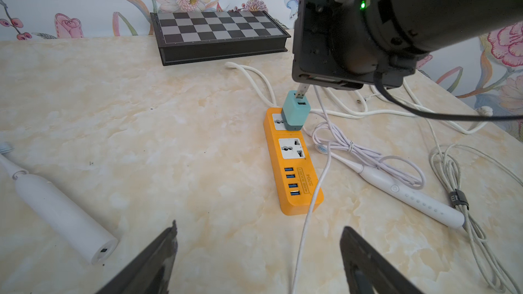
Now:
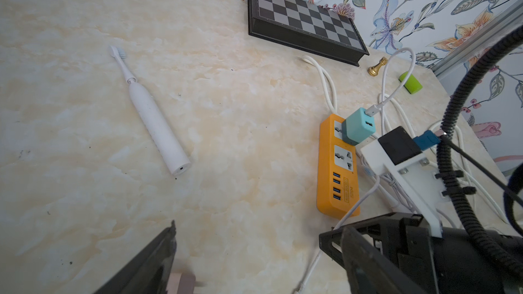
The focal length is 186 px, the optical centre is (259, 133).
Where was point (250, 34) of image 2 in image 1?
[165, 64]
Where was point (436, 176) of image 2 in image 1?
moved
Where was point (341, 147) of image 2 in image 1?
[287, 138]
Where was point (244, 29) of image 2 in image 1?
[157, 62]
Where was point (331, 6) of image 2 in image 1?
[240, 7]
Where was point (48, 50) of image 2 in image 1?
out of view
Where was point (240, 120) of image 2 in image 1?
[172, 159]
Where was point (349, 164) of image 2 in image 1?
[299, 152]
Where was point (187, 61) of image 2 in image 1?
[95, 122]
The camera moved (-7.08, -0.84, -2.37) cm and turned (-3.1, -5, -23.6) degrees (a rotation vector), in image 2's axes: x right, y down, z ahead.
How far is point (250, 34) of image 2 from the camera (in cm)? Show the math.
Same point in image 1: (165, 64)
Lens distortion: small, but non-square pixels can throw off triangulation
Estimated depth: about 41.9 cm
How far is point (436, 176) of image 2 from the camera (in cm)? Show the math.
Same point in image 1: it moved, so can't triangulate
Estimated depth: about 15.9 cm
